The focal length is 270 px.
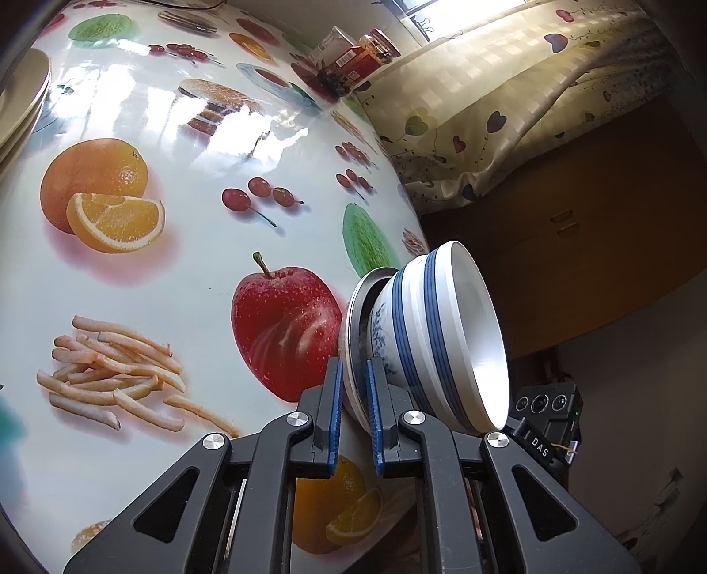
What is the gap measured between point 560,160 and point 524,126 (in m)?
0.517

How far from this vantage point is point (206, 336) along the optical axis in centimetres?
11.2

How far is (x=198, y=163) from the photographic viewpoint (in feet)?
0.440

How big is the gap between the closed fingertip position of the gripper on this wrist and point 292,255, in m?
0.084

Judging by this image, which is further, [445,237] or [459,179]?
[445,237]

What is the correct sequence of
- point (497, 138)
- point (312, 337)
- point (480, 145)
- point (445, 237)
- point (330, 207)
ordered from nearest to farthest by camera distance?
point (312, 337) < point (330, 207) < point (497, 138) < point (480, 145) < point (445, 237)

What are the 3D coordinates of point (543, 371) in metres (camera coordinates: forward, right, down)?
(1.045, 0.936, 0.365)

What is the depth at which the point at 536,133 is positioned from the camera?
0.646 m

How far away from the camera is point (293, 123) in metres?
0.231

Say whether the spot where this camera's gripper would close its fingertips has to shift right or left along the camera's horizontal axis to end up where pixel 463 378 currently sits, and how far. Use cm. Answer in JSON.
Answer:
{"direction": "right", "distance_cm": 4.4}

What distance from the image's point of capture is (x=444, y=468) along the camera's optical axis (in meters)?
0.055

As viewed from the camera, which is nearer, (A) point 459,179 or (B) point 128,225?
(B) point 128,225

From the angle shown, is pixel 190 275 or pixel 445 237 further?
pixel 445 237

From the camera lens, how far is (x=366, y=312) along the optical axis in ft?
0.482

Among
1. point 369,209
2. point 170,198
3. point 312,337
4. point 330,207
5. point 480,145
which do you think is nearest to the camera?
point 170,198

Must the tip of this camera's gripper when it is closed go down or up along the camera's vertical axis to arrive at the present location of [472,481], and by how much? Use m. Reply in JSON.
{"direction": "down", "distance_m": 0.019}

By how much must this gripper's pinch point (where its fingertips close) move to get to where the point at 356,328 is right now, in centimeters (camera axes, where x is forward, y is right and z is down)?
(0.6, 0.3, -1.9)

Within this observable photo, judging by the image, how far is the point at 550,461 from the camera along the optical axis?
0.447 ft

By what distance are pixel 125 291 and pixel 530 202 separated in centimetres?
111.4

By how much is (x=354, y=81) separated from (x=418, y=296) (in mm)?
415

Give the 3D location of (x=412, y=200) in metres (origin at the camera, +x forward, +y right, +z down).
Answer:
(0.621, 0.149, -0.233)

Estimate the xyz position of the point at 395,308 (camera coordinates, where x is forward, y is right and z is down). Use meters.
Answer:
(0.122, 0.020, 0.006)

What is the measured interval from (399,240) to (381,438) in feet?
0.877

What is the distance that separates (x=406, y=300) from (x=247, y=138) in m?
0.172

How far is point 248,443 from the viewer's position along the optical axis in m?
0.069

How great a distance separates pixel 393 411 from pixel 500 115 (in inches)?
27.41

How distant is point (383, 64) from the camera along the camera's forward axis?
31.5 centimetres
